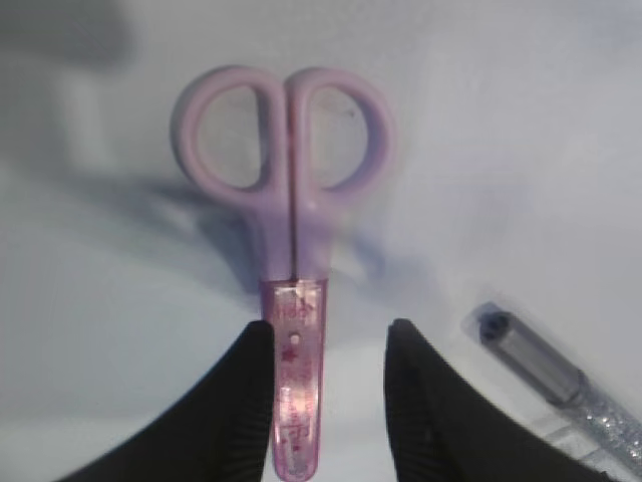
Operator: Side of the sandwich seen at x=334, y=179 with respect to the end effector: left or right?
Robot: I can't find the sandwich in this picture.
